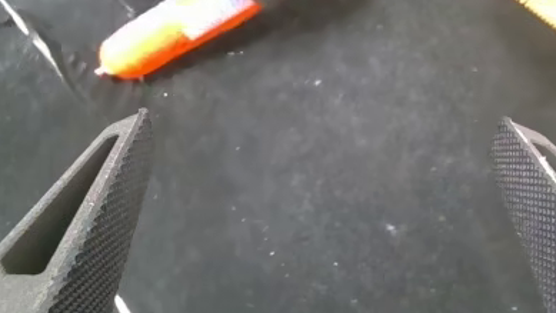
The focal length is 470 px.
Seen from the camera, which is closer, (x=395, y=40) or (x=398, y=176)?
(x=398, y=176)

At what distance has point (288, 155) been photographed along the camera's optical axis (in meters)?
0.247

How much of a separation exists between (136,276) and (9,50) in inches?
6.61

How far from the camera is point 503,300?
20.8 cm

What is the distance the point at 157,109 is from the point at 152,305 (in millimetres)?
106

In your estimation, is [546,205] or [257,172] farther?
[257,172]

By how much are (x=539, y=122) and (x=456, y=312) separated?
10.5 cm

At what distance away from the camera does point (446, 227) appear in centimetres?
22.3

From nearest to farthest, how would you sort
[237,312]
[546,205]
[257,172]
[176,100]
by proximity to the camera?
[546,205] → [237,312] → [257,172] → [176,100]

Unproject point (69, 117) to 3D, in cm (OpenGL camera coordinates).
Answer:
(-12.0, 2.2, -27.0)

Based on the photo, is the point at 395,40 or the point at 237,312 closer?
the point at 237,312

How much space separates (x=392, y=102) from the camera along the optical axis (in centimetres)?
24.8

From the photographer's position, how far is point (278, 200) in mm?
239

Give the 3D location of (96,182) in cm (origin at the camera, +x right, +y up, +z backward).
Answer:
(-4.1, -0.6, -10.5)

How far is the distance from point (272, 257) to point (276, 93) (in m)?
0.090

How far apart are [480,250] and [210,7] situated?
7.21 inches

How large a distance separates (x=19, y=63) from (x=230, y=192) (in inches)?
6.29

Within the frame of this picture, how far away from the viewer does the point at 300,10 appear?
10.84 inches

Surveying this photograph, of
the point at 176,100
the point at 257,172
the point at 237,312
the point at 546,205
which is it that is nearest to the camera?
the point at 546,205

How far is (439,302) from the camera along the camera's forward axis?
0.696ft

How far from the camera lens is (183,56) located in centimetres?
27.5

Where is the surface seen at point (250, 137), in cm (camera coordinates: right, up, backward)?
(-1.5, 1.0, -25.3)

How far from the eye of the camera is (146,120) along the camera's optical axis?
0.418ft
